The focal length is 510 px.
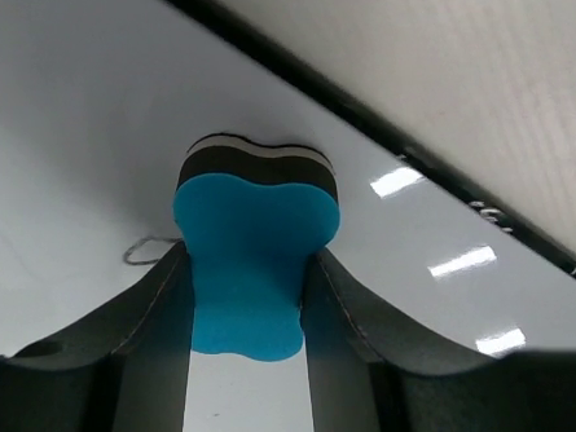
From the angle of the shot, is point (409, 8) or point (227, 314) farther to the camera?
point (227, 314)

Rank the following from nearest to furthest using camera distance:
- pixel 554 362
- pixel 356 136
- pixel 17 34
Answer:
pixel 554 362, pixel 17 34, pixel 356 136

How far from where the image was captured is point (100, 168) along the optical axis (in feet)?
0.448

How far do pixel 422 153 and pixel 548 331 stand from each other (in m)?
0.107

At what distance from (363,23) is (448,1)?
0.019 metres

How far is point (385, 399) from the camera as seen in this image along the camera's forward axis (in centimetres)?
6.3

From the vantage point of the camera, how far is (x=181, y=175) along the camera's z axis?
12.6cm

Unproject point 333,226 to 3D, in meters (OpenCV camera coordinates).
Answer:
(0.011, 0.003, 0.129)

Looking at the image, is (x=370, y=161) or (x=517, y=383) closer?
(x=517, y=383)

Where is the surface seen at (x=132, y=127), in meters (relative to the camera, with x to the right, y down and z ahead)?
(-0.040, -0.023, 0.128)

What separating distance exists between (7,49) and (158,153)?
44 millimetres

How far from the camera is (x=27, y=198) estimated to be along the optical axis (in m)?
0.142

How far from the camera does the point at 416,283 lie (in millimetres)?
178

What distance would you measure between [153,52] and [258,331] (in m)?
0.082

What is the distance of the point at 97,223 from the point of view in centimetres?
15.1

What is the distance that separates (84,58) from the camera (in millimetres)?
115

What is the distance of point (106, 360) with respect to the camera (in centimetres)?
6.6

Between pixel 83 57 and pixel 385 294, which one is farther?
pixel 385 294

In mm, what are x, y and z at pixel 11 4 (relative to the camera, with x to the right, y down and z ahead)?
(-61, -47, 105)

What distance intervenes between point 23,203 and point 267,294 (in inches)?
3.01

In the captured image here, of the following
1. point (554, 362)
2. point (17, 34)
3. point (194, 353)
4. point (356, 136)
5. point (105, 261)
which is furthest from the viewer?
point (194, 353)

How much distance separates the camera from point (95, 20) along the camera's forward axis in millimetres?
109

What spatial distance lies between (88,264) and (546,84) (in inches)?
5.63
